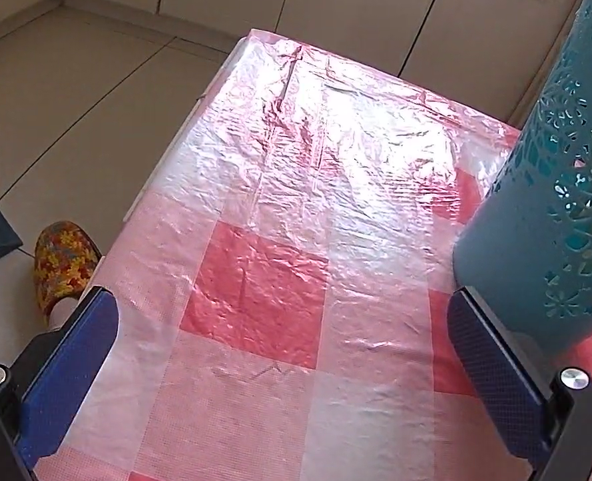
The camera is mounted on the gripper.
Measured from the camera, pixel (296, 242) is seven inches away.
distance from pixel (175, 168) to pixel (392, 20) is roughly thirty-nine inches
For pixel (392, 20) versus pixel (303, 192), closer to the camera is pixel (303, 192).
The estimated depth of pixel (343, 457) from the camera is five inches.
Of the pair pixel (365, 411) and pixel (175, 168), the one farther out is pixel (175, 168).
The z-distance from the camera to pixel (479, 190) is eleven inches.
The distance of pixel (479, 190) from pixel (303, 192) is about six inches.
